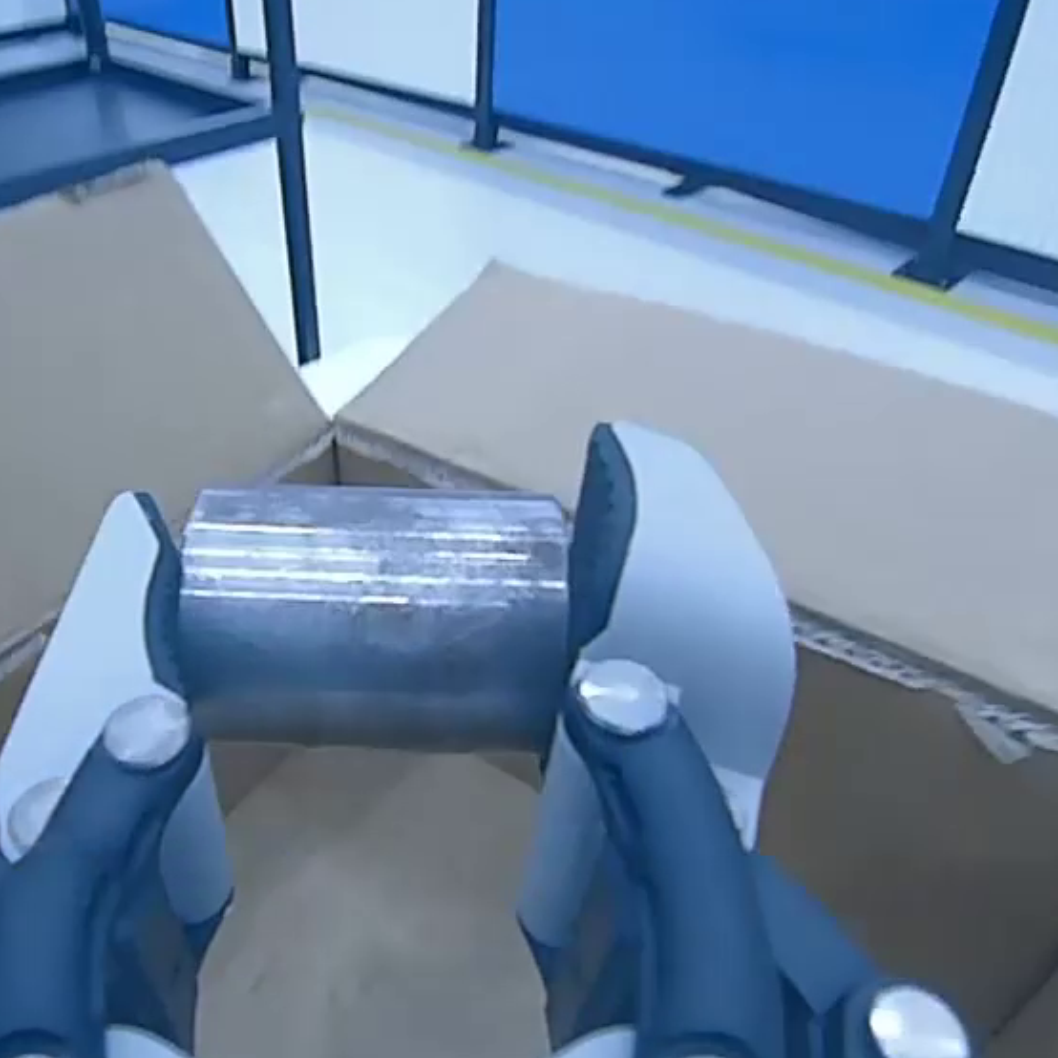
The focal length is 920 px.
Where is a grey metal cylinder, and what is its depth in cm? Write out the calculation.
Location: (373, 625)
Edge pixels: (361, 746), (370, 487)
Apparent span = √((370 − 361)² + (746 − 487)²) = 259 px
Real span ≈ 3.3 cm
Depth = focal length × real span ÷ apparent span = 920 × 3.3 ÷ 259 = 11.7 cm
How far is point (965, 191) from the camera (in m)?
2.178
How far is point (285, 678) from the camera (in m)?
0.114
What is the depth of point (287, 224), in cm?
89.2
